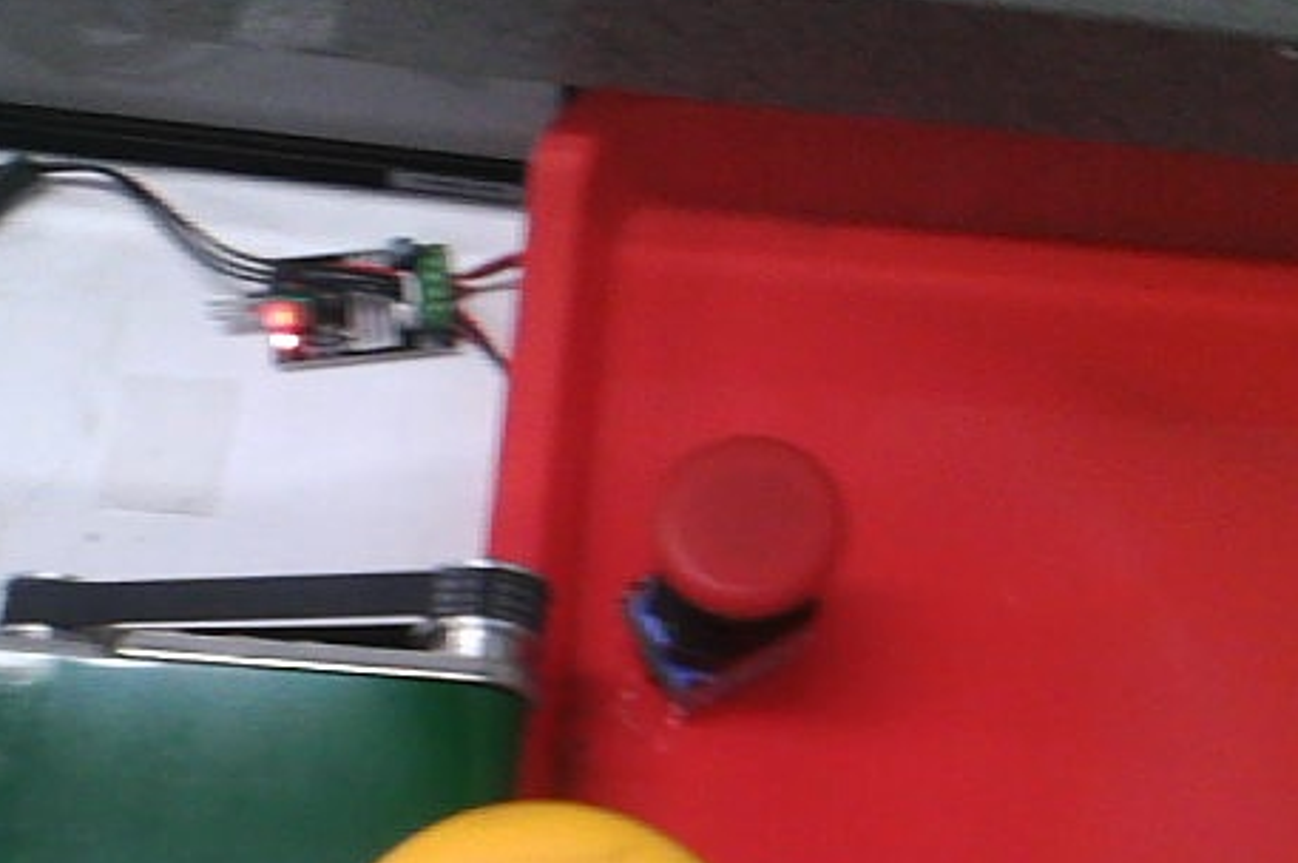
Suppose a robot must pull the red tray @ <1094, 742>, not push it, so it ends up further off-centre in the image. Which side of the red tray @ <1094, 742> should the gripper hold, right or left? right
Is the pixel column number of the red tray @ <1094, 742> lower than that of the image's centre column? no
